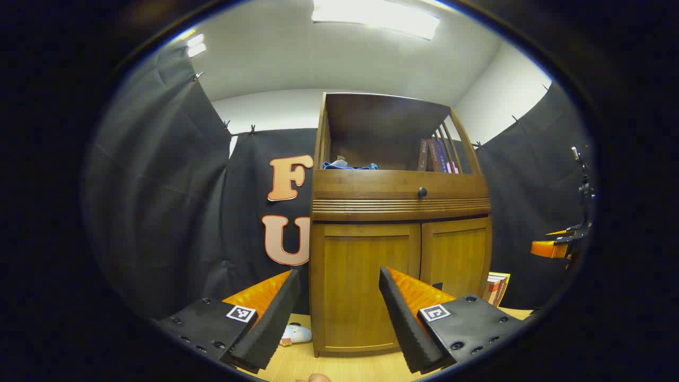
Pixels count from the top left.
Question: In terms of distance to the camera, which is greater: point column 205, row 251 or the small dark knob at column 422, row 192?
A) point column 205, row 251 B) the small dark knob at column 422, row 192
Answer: A) point column 205, row 251

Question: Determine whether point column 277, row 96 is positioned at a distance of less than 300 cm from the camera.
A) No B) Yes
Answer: B) Yes

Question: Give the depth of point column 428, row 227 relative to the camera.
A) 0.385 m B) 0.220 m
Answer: A) 0.385 m

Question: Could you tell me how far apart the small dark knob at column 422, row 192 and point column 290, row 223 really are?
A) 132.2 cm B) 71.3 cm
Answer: B) 71.3 cm

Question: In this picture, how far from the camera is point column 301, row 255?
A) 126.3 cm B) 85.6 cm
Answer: B) 85.6 cm

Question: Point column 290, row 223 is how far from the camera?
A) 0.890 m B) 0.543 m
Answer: A) 0.890 m

